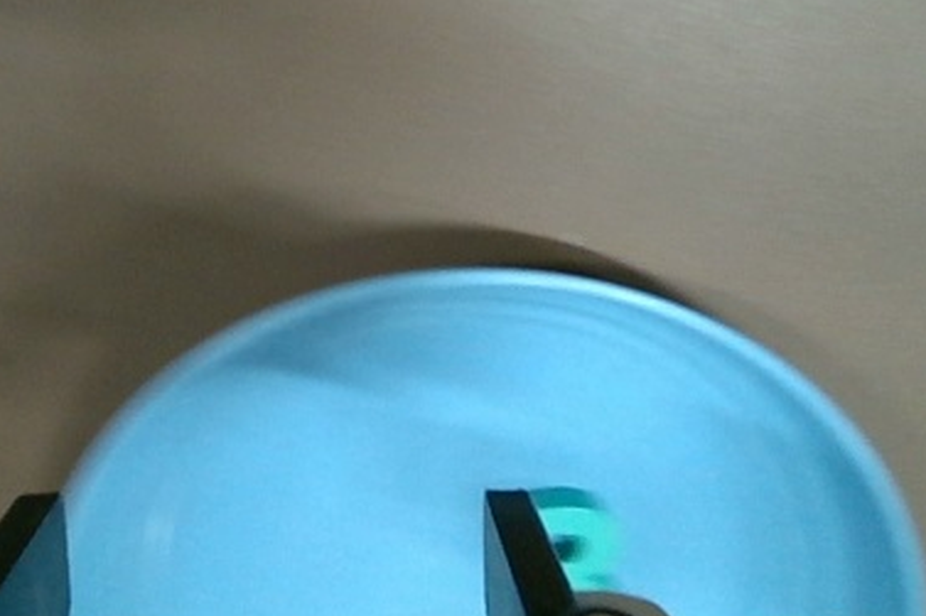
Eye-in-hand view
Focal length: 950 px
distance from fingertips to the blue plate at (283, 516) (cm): 6.7
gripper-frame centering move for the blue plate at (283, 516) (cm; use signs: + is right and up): -0.2, -2.9
